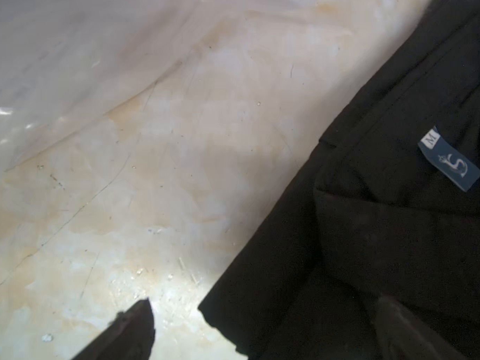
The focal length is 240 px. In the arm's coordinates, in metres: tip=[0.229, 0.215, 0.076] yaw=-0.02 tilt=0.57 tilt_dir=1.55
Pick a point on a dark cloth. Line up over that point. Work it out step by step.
Dark cloth: pixel (372, 228)
Spot straight below the gripper: (262, 295)
Error right in the image ≈ 0.058 m
Error up in the image ≈ 0.032 m
Image right, in the arm's axes = (cos(yaw), sin(yaw)) = (cos(-0.02), sin(-0.02)) = (1.000, -0.020)
Image up, in the arm's axes = (-sin(yaw), cos(yaw)) = (0.020, 1.000)
Move = error right × image right + error up × image up = 0.058 × (1.000, -0.020) + 0.032 × (0.020, 1.000) = (0.059, 0.031) m
Target = tip + move = (0.229, 0.215) + (0.059, 0.031) = (0.288, 0.246) m
Length of the move = √(0.059² + 0.031²) = 0.067 m
Lined up before moving (within 0.02 m)? 0.067 ≥ 0.02, so no
